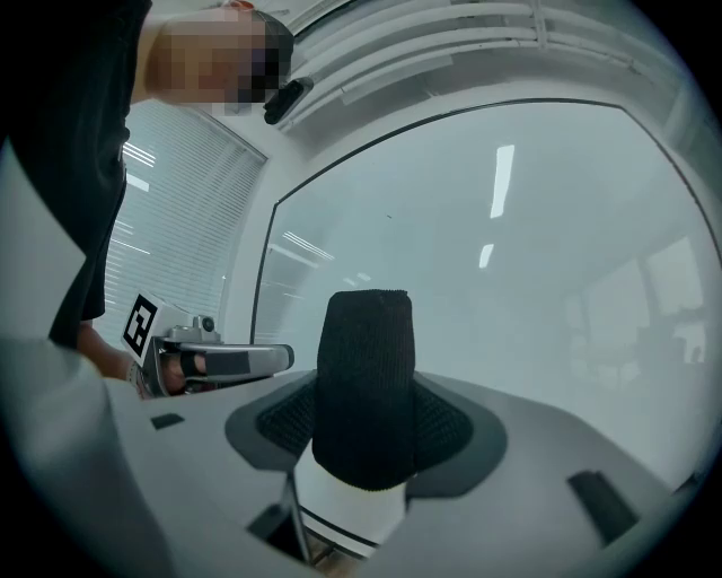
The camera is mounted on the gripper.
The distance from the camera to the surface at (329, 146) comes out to 112.4 centimeters.
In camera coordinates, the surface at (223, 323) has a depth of 64.2 centimeters.
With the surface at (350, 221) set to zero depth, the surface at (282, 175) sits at 68.7 centimeters.
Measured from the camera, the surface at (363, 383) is 8.3 centimeters away.
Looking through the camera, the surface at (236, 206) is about 75.7 centimeters away.
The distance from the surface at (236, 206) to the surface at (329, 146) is 89.4 centimeters.
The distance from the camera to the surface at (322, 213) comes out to 39.1 centimeters.
